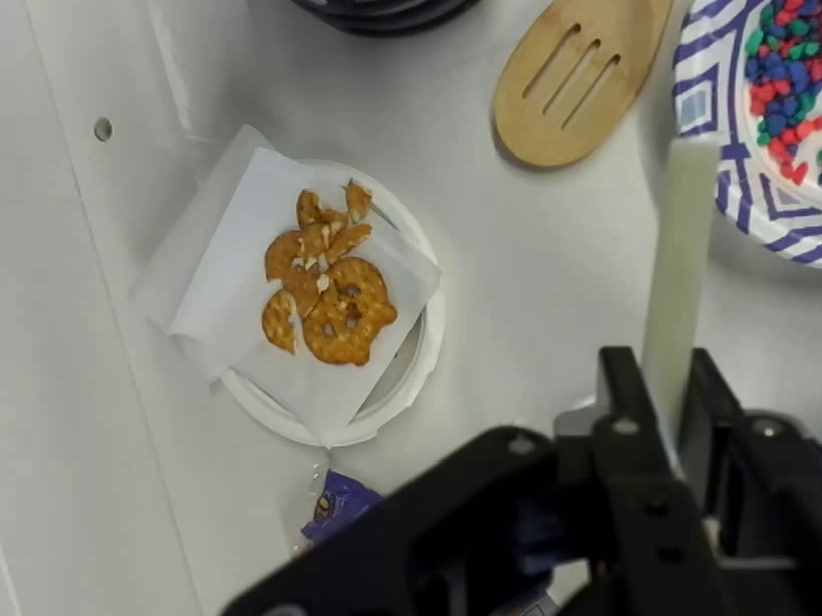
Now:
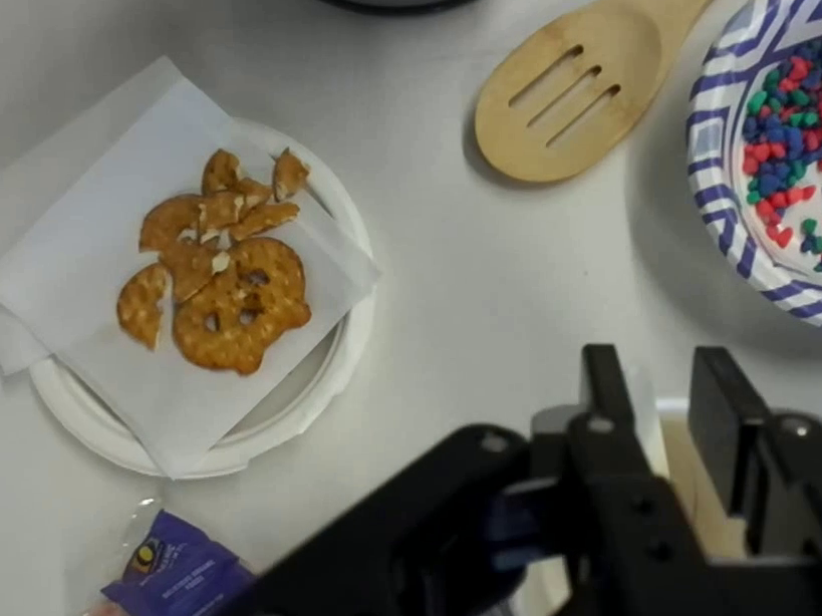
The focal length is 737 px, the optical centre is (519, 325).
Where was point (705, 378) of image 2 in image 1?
on the gripper
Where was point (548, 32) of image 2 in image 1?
[545, 19]
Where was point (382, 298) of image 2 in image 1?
[450, 289]
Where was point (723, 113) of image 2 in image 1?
[708, 75]
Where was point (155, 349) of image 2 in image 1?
[296, 354]
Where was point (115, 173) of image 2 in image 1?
[235, 225]
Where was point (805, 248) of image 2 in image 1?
out of view
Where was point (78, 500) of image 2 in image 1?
[275, 467]
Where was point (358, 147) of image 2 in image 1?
[409, 160]
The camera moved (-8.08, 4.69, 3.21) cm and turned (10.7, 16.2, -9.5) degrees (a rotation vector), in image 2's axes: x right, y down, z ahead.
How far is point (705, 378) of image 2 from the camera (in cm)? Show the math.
In image 1: it moves with the camera, so can't triangulate
Estimated depth ≈ 15.7 cm
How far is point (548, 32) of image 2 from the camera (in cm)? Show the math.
In image 1: (545, 19)
Lens distortion: small
Without the rotation = (545, 19) rotated by (-10.7, -16.2, 9.5) degrees = (376, 157)
Shift in x = 376 - 548 = -172 px
Pixels from centre = 376 - 519 = -143 px
Depth = (focal length * move right - pixels from centre * move ahead) / shift = (737 * (-8.08) - (-143) * 3.21) / (-172) = (-5954.96 - (-459.03)) / (-172) = -5495.93 / (-172) = 32.0 cm
